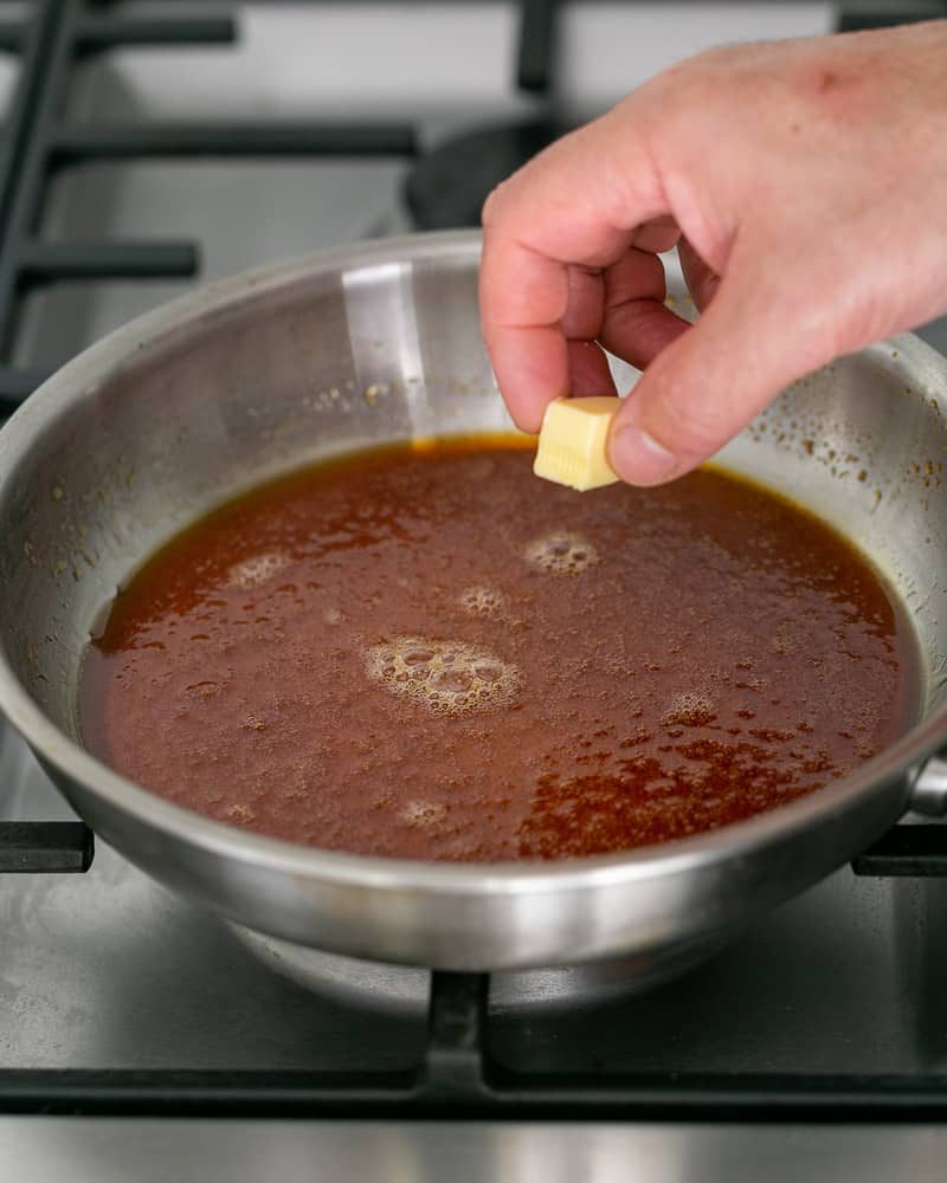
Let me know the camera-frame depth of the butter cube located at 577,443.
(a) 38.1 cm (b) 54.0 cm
(b) 54.0 cm
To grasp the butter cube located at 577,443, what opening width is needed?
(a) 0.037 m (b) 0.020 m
(b) 0.020 m
